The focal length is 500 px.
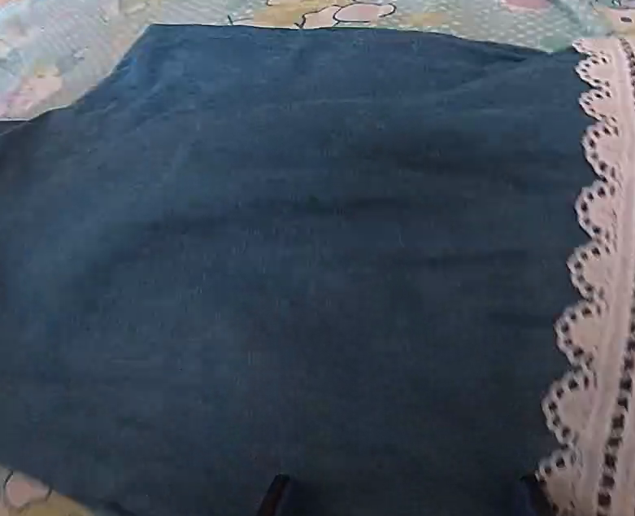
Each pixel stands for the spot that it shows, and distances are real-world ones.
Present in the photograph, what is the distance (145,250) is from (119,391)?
5.2cm

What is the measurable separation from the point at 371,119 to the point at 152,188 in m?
0.088

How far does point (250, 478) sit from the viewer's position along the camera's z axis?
0.120 m

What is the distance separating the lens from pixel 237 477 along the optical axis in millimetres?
122

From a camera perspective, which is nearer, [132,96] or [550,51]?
[550,51]

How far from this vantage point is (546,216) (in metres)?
0.135

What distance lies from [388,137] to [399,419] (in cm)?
10.0

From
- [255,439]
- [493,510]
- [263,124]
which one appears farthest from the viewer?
[263,124]

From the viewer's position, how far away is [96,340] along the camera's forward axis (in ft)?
0.515

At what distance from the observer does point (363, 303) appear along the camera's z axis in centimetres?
13.8

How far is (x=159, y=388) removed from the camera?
0.460ft

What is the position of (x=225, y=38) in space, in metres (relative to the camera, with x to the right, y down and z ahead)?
(-0.052, -0.119, 0.249)

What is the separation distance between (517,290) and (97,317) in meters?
0.135

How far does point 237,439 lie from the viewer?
126mm

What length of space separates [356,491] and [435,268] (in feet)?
0.210

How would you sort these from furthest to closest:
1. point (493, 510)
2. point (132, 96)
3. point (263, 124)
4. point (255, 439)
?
point (132, 96)
point (263, 124)
point (255, 439)
point (493, 510)

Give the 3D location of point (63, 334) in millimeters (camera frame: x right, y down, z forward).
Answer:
(-93, 23, 164)

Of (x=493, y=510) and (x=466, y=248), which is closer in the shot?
(x=493, y=510)

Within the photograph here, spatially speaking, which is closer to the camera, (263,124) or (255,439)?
(255,439)

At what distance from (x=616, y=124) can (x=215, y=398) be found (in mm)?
156

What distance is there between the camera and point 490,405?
112 mm

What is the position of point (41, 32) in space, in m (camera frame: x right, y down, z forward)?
(-0.299, -0.253, 0.435)

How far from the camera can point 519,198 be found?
0.142m
